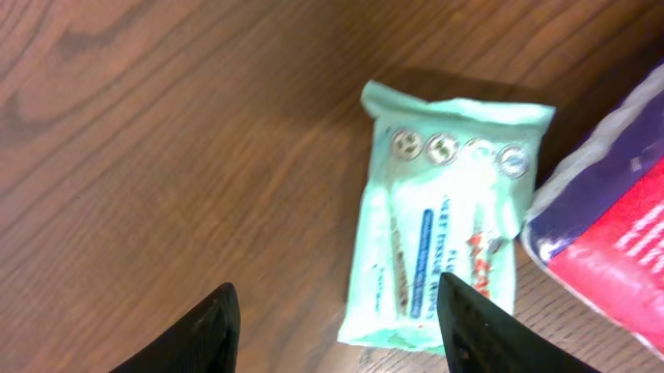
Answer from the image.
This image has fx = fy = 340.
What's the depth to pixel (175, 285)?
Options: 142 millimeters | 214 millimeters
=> 214 millimeters
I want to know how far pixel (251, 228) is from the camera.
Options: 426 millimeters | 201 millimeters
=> 201 millimeters
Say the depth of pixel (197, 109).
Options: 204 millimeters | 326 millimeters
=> 204 millimeters
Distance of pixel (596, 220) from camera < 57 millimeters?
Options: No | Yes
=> No
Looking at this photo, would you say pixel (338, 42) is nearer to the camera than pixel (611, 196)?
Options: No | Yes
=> No
